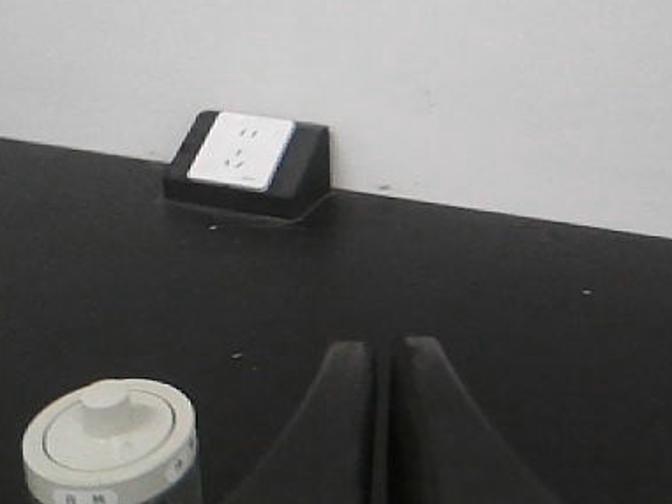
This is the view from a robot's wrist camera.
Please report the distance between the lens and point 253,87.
It's roughly 88 cm from the lens.
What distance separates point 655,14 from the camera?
The camera is 70 cm from point 655,14.
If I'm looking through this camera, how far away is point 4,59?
Approximately 100 cm.
